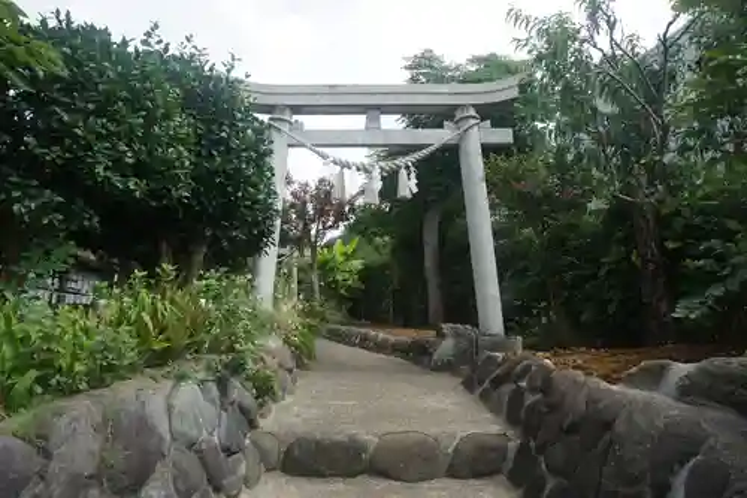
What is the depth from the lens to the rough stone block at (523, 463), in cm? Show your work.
Opposite edges: (530, 441), (515, 486)
Actual size across the view ≈ 27.2 cm
Size in pixels = √((530 − 515)² + (486 − 441)²) = 47 px
Focal length ≈ 560 px
Depth = focal length × actual size ÷ size in pixels = 560 × 27.2 ÷ 47 = 324.1 cm
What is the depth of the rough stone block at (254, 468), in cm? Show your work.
Opposite edges: (251, 443), (251, 488)
Actual size across the view ≈ 26.4 cm
Size in pixels = 488 − 443 = 45 px
Depth = focal length × actual size ÷ size in pixels = 560 × 26.4 ÷ 45 = 328.5 cm
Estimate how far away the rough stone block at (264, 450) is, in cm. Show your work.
Opposite edges: (257, 429), (277, 468)
Actual size across the view ≈ 27.0 cm
Size in pixels = √((277 − 257)² + (468 − 429)²) = 44 px
Depth = focal length × actual size ÷ size in pixels = 560 × 27.0 ÷ 44 = 343.6 cm
